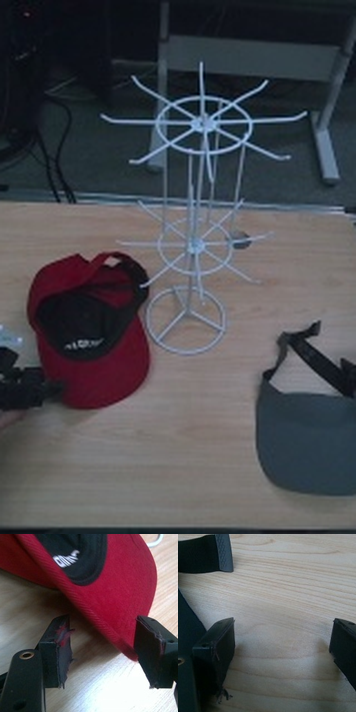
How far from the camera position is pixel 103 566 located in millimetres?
174

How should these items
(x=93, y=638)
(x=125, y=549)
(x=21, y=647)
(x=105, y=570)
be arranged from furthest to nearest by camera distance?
(x=125, y=549), (x=105, y=570), (x=93, y=638), (x=21, y=647)

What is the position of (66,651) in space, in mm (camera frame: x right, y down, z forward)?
(-12, 16, 89)

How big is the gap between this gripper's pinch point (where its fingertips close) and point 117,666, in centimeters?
4.9

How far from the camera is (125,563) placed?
0.196 m

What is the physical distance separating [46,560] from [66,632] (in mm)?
39

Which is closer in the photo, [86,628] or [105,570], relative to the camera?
[86,628]

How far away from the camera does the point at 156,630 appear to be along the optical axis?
0.083 meters

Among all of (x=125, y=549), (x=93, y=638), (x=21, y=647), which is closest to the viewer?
(x=21, y=647)

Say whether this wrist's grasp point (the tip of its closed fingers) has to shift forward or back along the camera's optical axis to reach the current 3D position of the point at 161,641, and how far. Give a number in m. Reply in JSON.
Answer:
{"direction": "back", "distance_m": 0.039}

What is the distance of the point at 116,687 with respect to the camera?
0.137 m

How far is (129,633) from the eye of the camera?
156mm

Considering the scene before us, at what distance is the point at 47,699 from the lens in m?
0.115

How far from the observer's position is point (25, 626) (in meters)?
0.131

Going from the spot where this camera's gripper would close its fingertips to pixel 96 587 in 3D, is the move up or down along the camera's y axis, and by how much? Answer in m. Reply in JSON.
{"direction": "up", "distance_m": 0.041}

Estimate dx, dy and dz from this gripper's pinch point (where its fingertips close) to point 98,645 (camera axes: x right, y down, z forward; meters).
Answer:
(-0.001, 0.014, 0.034)

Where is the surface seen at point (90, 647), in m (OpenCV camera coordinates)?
(0.001, 0.022, 0.144)

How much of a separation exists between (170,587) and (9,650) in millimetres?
213

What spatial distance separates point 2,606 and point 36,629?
33mm

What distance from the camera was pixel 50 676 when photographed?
0.253 feet

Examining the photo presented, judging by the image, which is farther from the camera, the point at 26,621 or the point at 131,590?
the point at 131,590

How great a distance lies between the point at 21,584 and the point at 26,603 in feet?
0.064

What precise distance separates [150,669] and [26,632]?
3.76 inches

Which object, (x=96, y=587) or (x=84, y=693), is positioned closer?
(x=84, y=693)

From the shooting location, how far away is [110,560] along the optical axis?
0.184 metres

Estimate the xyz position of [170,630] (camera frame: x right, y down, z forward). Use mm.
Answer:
(97, 9, 189)

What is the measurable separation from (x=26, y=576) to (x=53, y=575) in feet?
0.227
